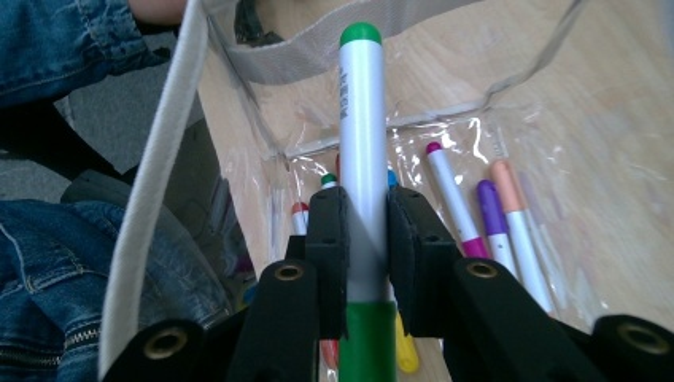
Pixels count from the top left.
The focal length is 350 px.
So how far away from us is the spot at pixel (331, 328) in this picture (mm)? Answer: 75 millimeters
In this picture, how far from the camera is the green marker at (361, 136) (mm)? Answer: 109 millimeters
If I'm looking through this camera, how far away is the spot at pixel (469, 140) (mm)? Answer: 313 millimeters
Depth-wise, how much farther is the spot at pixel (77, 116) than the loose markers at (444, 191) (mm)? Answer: 775 millimeters
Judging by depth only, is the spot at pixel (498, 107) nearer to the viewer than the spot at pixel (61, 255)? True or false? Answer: false
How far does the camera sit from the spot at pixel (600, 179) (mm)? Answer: 297 millimeters
